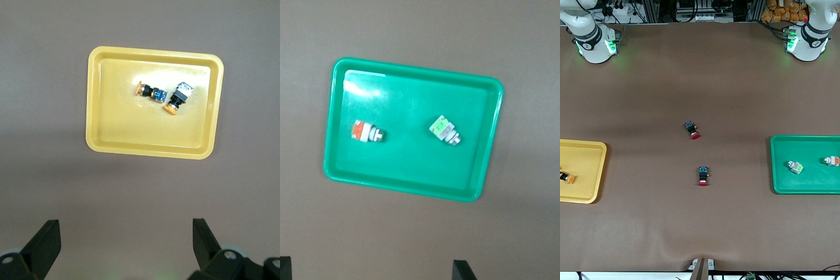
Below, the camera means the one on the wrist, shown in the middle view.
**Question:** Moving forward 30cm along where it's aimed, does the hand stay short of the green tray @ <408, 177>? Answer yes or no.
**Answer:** yes

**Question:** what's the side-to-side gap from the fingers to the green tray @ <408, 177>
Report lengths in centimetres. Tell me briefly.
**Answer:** To be in line with the green tray @ <408, 177>, the fingertips should slide 5.2cm right.

